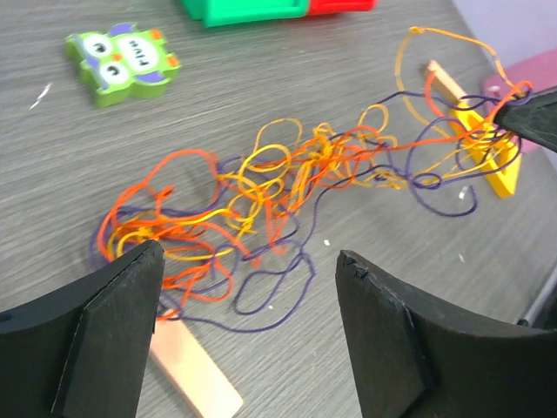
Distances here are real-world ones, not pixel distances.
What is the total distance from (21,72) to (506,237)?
0.536 m

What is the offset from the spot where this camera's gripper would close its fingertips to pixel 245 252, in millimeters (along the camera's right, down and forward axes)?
(-13, 14, 134)

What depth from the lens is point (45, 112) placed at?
0.238 metres

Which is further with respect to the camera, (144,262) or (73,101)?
(73,101)

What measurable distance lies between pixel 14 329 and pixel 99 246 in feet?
0.595

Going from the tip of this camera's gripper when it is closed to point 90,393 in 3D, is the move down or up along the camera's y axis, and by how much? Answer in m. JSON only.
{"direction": "down", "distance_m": 0.023}

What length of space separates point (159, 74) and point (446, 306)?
0.254m

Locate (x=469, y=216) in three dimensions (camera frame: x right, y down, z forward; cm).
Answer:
(22.7, 0.9, 45.9)

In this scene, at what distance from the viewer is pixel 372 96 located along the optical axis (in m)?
0.438

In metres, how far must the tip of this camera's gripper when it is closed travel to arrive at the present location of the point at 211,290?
0.121

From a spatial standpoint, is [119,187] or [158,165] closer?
[119,187]

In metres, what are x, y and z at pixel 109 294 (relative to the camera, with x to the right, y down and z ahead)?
(-0.042, 0.021, 0.091)

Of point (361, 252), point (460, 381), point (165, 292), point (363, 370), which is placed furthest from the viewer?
point (361, 252)

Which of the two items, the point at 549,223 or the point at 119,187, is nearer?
the point at 119,187

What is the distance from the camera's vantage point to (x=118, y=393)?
3.89 inches

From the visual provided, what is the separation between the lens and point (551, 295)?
48.9 centimetres

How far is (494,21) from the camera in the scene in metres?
0.669

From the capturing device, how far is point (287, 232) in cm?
31.0

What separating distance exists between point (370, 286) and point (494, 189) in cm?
48.1

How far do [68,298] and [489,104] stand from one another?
63.5cm

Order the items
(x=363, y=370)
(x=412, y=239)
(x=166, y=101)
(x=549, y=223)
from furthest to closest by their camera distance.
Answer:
(x=549, y=223), (x=412, y=239), (x=166, y=101), (x=363, y=370)

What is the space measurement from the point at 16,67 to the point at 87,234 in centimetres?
12.3

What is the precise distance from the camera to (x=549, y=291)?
0.495m

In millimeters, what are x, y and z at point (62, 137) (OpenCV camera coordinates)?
(-142, -47, 238)

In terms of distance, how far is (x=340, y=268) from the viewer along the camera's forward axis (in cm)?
14.1

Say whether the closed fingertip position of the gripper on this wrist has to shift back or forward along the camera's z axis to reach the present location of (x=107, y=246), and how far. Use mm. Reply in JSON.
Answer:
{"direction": "forward", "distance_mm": 81}

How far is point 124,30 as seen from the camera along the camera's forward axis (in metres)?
0.270
